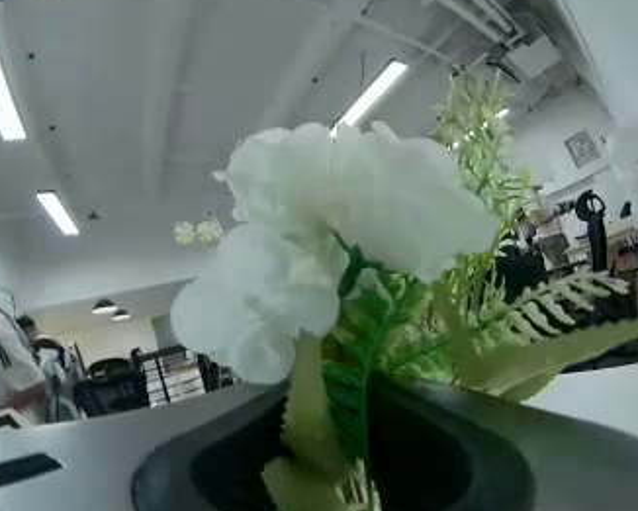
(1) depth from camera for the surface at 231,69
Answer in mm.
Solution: 2932 millimeters
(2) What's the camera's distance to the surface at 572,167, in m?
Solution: 4.242 meters
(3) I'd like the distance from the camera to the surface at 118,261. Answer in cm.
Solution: 488.1 centimeters
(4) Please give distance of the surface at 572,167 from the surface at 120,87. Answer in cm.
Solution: 708.1 centimeters
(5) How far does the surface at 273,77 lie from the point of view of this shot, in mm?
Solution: 3229 millimeters
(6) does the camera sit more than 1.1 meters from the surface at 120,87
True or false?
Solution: True
